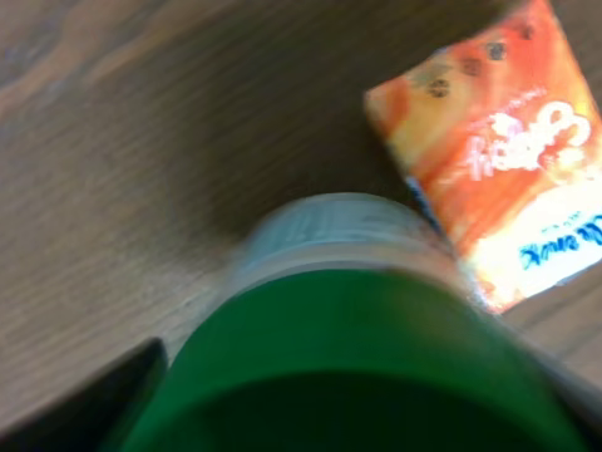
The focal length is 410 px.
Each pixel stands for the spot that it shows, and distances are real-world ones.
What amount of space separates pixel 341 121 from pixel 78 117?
8.9 centimetres

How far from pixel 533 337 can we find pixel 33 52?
0.20 metres

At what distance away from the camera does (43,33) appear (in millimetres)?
139

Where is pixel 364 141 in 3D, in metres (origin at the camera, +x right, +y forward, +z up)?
(0.022, 0.136, 0.029)

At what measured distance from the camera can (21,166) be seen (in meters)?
0.14

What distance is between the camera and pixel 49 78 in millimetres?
140

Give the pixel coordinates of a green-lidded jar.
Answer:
(358, 364)

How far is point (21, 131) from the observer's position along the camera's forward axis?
143 millimetres

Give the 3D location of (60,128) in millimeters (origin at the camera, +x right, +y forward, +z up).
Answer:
(-81, 142, 33)

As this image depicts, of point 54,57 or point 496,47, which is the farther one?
point 54,57

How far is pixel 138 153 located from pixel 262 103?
4.6cm

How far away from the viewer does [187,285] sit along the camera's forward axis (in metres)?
0.14

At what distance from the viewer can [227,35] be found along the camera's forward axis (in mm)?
135

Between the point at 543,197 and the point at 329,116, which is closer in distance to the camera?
the point at 543,197

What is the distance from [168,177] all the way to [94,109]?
0.03m

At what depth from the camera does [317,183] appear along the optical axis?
13.9cm

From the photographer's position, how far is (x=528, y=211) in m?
0.11

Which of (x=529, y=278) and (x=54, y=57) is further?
(x=54, y=57)
